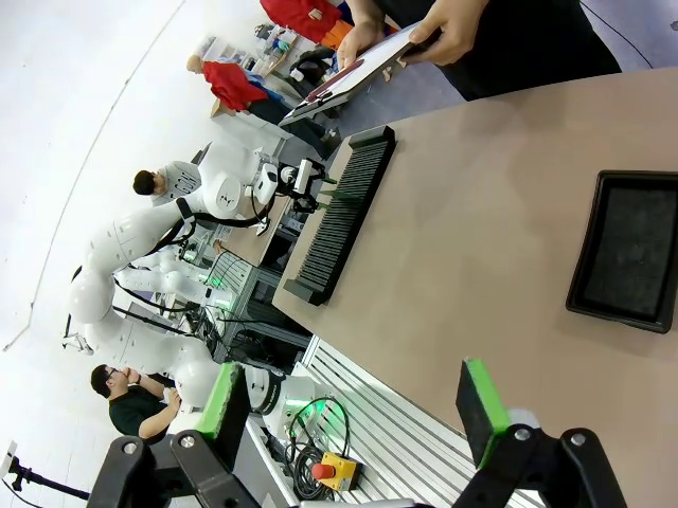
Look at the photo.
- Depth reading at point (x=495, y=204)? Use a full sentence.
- From where the picture was taken, point (x=495, y=204) is about 587 millimetres away.
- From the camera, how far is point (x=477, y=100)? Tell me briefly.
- The distance from the camera to point (x=477, y=100) is 756 millimetres.
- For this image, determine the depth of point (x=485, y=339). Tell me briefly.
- The depth at point (x=485, y=339) is 506 millimetres.
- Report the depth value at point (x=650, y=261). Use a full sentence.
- Seen from the camera, point (x=650, y=261) lies at a depth of 328 millimetres.
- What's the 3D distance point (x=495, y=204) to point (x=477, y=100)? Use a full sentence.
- A string stretched from point (x=495, y=204) to point (x=477, y=100) would measure 317 millimetres.
